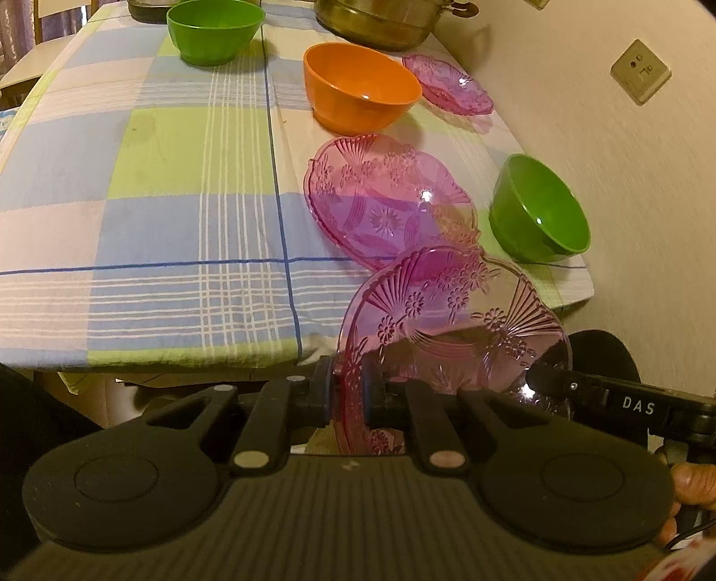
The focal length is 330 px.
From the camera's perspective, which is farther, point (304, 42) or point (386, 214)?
point (304, 42)

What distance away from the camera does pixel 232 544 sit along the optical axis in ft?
0.121

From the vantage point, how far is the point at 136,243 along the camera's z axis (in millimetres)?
248

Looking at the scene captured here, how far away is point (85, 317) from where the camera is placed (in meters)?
0.207

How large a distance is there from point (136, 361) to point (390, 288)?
19.7cm

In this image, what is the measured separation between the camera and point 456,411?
0.089 m

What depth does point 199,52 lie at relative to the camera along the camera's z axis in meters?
0.348

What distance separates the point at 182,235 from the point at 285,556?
28.1cm

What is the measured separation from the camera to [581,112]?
41.2cm

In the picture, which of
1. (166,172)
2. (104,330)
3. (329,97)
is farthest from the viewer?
(329,97)

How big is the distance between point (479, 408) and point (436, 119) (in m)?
0.506

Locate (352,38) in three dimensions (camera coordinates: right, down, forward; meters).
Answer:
(0.005, -0.474, 0.520)

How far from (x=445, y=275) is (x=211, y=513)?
19.0cm

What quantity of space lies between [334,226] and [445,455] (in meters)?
0.257

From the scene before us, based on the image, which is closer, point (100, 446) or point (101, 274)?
point (100, 446)

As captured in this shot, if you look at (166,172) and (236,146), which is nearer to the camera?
(166,172)

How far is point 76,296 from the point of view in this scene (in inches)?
8.23

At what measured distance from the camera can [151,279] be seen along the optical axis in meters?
0.241

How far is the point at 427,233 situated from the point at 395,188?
0.208ft

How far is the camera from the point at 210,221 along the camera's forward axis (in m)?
0.282

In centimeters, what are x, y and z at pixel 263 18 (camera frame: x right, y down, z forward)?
(-12.4, -38.0, 35.3)

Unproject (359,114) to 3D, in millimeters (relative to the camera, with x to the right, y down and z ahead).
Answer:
(10, -186, 335)

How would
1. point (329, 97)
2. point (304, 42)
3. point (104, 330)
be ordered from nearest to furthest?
1. point (104, 330)
2. point (329, 97)
3. point (304, 42)
